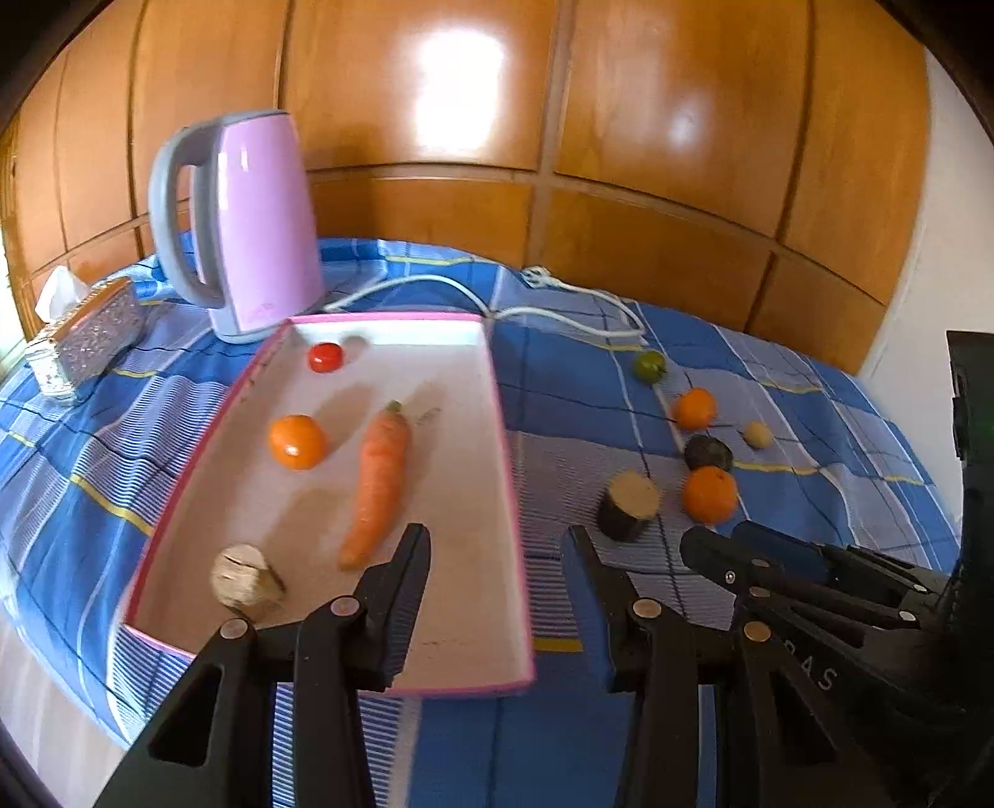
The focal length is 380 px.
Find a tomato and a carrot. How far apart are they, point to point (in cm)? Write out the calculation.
Tomato: pixel (298, 441), depth: about 20.0 cm
Carrot: pixel (388, 433), depth: about 21.1 cm
Offset across the image: about 5.3 cm
Depth offset = 21.1 - 20.0 = 1.1 cm
Distance = sqrt(offset across the image^2 + depth offset^2) = sqrt(5.3^2 + 1.1^2) = 5.4 cm
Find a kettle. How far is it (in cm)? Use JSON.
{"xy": [256, 276], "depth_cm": 29.6}
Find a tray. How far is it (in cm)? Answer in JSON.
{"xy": [471, 643], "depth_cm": 15.3}
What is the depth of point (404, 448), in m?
0.21
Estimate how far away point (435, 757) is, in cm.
11.3
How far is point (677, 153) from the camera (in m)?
0.37
